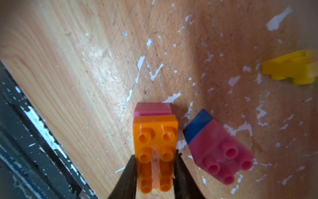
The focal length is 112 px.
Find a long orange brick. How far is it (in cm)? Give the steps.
Pixel: (154, 136)
Edge pixels: (154, 115), (158, 188)
Span in the image = √((158 − 154)² + (188 − 115)²) = 73 px
Actual span ≈ 5.6 cm
Distance = focal length × actual span ÷ span in the image = 112 × 5.6 ÷ 73 = 8.6 cm
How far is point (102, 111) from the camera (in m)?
0.109
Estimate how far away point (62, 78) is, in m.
0.100
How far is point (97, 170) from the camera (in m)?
0.130
